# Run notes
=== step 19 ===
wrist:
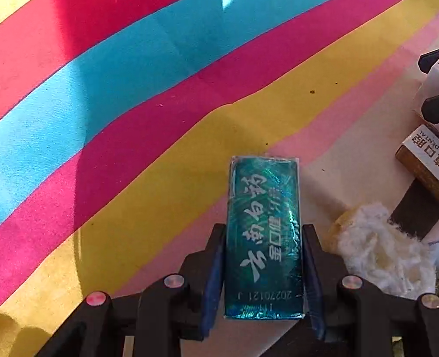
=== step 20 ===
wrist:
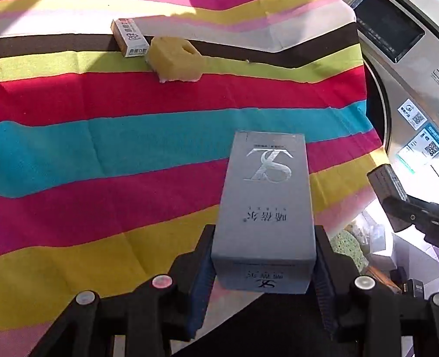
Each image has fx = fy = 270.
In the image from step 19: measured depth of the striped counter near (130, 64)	17.8 cm
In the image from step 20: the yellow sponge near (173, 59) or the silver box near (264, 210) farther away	The yellow sponge
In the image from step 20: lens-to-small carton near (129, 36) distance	27.4 cm
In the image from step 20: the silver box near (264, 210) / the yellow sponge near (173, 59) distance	20.9 cm
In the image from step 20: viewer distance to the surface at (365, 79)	44.0 cm
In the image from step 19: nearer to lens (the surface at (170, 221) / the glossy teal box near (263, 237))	The glossy teal box near (263, 237)
